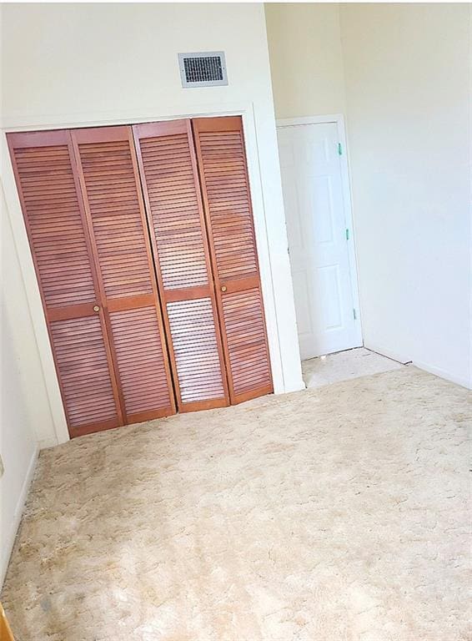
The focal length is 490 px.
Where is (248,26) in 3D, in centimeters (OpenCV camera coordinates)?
(8, -185, 309)

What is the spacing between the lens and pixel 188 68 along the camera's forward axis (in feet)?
9.97

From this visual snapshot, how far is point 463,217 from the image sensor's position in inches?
120

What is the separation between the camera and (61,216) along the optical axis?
303cm

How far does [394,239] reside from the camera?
3760 millimetres

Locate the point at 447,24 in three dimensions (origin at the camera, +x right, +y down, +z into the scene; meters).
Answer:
(1.24, -1.73, 2.88)

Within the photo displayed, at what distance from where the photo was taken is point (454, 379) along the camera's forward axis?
335 centimetres

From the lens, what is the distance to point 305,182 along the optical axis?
13.3 ft

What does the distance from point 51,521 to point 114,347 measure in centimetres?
118

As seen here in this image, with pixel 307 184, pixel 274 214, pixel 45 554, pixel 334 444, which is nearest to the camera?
pixel 45 554

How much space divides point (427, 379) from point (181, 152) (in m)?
2.28

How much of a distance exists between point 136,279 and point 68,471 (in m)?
1.25

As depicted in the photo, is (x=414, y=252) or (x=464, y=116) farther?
(x=414, y=252)

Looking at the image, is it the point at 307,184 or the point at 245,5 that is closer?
the point at 245,5

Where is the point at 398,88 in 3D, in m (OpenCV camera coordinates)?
(1.12, -1.60, 3.40)

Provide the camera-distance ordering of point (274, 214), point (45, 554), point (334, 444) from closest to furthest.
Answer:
point (45, 554) < point (334, 444) < point (274, 214)

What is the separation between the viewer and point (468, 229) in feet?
9.94

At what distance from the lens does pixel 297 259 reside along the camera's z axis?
13.6 ft

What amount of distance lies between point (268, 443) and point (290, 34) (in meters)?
3.09

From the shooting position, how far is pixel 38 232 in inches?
119

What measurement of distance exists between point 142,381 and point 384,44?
9.50 feet

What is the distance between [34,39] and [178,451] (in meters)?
2.51

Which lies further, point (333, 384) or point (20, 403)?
point (333, 384)
